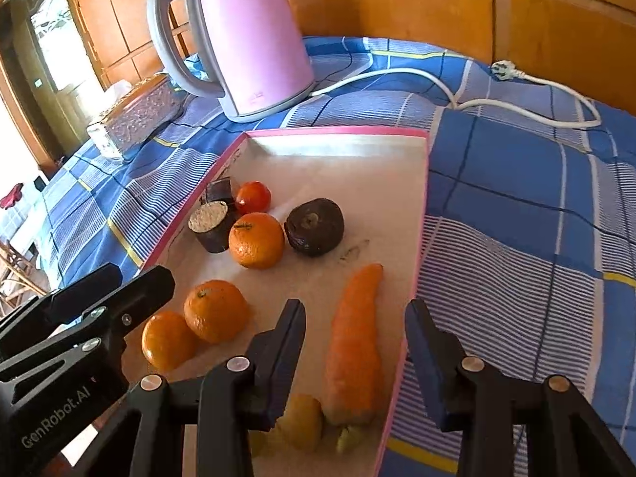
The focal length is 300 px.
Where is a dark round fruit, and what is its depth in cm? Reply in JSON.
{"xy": [316, 223], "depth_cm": 19.8}
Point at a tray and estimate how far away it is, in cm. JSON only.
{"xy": [373, 170], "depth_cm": 25.6}
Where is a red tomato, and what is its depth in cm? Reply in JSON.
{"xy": [253, 197], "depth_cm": 22.8}
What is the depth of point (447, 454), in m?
0.114
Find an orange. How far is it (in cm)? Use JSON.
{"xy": [215, 307], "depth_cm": 15.6}
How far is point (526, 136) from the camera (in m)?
0.258
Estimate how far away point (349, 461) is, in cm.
11.7
